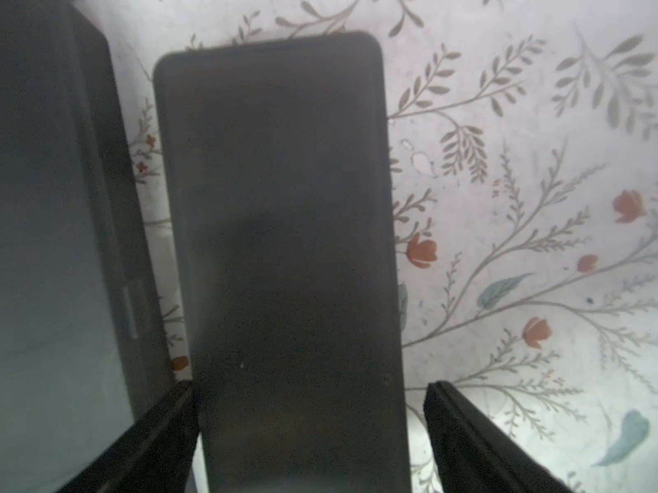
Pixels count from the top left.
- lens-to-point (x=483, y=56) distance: 108 mm
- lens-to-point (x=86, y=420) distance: 91 mm
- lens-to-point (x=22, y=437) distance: 90 mm
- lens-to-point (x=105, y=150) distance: 91 mm
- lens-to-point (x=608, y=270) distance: 118 mm
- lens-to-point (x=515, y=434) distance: 123 mm
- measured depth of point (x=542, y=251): 116 mm
